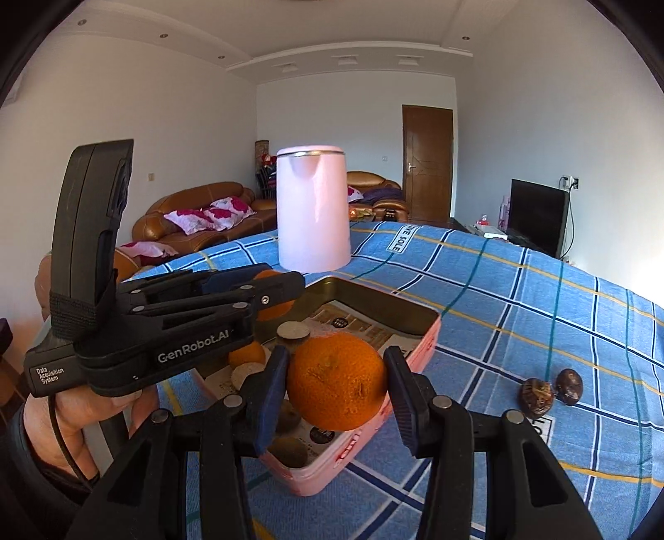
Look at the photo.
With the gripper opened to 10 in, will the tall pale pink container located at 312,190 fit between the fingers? Yes.
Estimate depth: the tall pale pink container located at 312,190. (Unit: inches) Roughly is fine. 15 in.
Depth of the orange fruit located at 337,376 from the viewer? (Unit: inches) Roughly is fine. 4 in.
